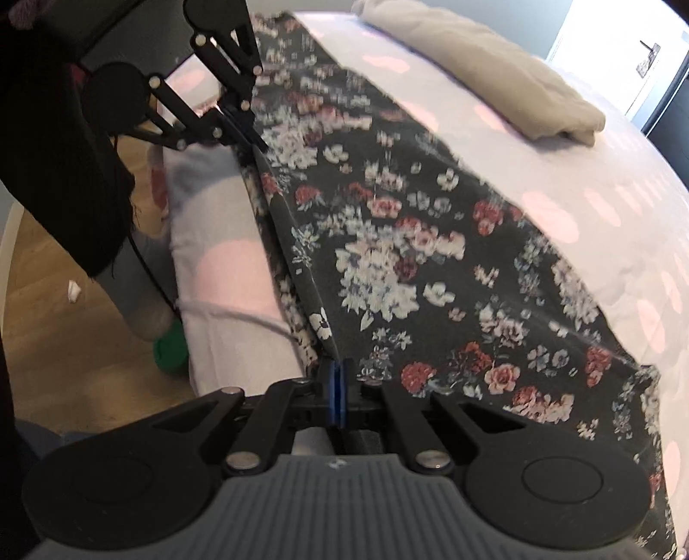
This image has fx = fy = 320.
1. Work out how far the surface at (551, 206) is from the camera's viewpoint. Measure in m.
0.274 m, roughly.
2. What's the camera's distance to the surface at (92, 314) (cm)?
Close to 60.5 cm.
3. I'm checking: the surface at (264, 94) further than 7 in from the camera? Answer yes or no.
Yes
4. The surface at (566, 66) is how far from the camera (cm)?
Maybe 151.1 cm.
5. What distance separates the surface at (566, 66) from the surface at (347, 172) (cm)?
It's about 275.2 cm.
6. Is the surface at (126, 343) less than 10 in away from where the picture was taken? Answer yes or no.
No
